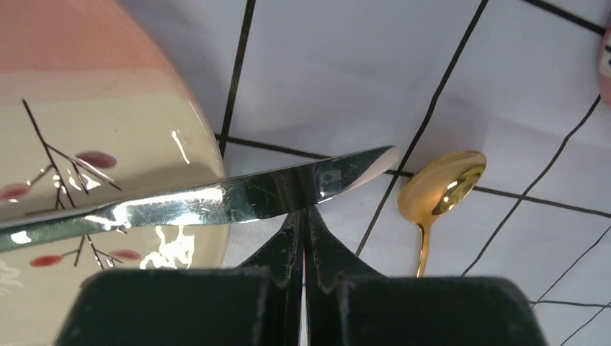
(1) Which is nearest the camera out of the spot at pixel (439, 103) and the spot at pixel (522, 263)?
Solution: spot at pixel (439, 103)
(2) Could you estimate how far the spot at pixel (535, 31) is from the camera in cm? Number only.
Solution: 12
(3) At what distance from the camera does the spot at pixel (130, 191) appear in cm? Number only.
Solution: 12
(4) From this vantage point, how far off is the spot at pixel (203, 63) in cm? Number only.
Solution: 11
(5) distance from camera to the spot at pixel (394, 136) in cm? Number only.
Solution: 14
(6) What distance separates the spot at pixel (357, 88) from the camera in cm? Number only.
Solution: 12
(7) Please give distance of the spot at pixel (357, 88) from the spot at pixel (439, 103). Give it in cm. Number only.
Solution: 4
